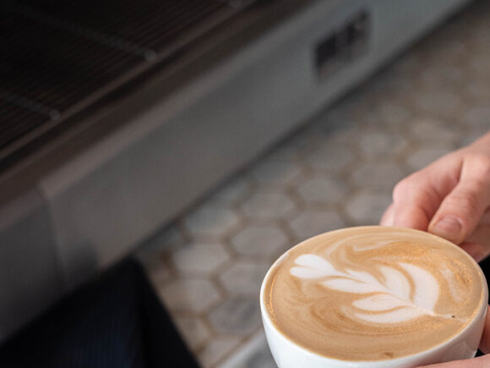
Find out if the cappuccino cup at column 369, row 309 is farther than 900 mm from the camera no
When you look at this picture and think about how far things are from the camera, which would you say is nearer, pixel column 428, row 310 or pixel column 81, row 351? pixel column 428, row 310
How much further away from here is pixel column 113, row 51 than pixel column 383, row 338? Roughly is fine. approx. 270 mm
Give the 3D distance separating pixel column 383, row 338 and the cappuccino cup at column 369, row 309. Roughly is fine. approx. 24 mm
